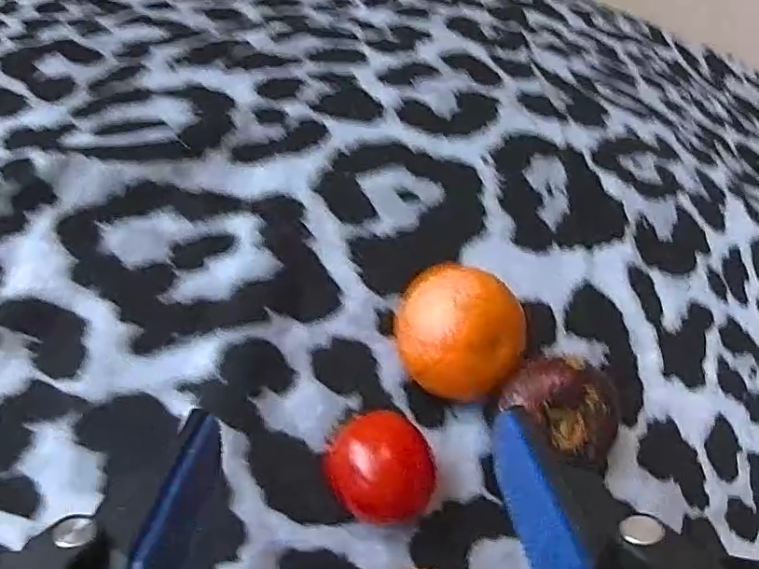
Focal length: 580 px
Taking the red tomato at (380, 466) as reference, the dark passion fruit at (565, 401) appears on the right side in the photo.
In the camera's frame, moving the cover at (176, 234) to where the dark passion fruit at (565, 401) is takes 5 inches right, 2 inches down and 2 inches back.
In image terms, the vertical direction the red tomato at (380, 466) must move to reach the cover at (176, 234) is up.
